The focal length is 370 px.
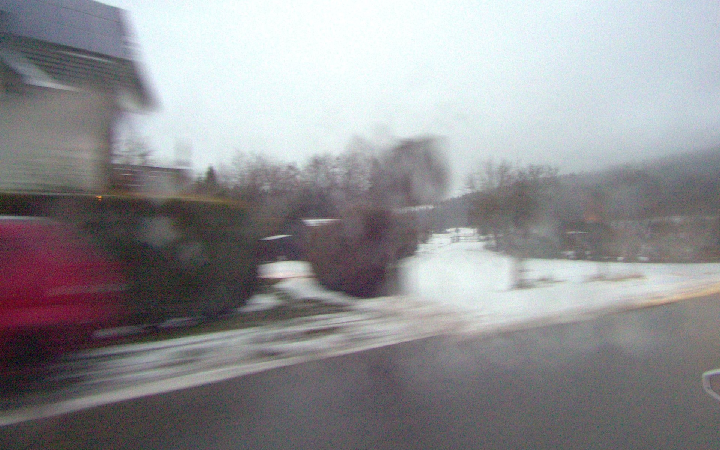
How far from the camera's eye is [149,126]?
204 inches

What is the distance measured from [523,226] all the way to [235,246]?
35.9 meters

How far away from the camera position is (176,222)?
18.1ft

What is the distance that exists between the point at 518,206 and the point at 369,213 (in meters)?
37.1

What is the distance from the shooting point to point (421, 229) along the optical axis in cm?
5493

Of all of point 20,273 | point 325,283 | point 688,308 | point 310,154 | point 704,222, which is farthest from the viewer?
point 310,154

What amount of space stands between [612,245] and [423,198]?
103ft

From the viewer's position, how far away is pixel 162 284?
17.7 ft

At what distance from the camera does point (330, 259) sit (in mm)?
11592

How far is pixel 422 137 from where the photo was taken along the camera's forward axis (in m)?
7.02

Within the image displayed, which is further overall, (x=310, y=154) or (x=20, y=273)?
(x=310, y=154)

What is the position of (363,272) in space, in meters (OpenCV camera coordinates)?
(0.01, 0.93, 8.02)

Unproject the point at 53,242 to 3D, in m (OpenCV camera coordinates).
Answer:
(-2.85, 0.13, 3.40)

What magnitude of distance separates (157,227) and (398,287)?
17.1ft

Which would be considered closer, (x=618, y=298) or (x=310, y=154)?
(x=618, y=298)

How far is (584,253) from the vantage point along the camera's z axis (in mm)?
33183

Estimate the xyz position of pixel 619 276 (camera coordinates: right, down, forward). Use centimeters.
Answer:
(750, 136, 1079)

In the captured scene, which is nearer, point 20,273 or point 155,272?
point 20,273

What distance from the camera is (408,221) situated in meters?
7.35

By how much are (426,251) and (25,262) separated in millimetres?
32866

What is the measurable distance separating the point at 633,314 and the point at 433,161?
4363mm

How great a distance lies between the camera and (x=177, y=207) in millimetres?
5537

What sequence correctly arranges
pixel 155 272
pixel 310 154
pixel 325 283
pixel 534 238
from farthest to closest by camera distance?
pixel 310 154
pixel 534 238
pixel 325 283
pixel 155 272
